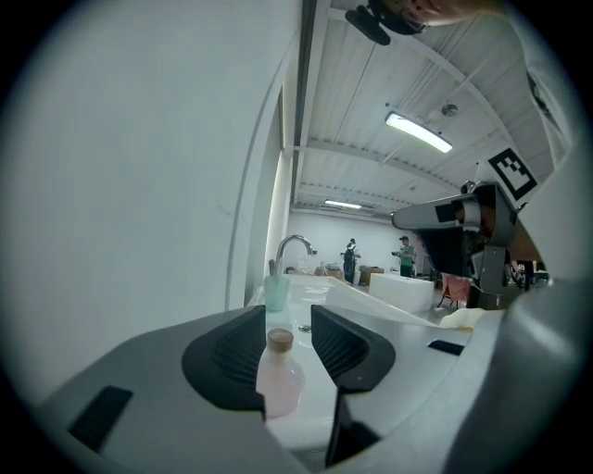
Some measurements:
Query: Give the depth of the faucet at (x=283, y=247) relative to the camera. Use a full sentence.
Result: The estimated depth of the faucet at (x=283, y=247) from the camera is 55cm.
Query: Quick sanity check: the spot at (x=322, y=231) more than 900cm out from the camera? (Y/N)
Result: N
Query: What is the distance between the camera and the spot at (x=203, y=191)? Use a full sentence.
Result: The spot at (x=203, y=191) is at a depth of 12cm.
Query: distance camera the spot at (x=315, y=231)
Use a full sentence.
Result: The spot at (x=315, y=231) is at a depth of 491cm.
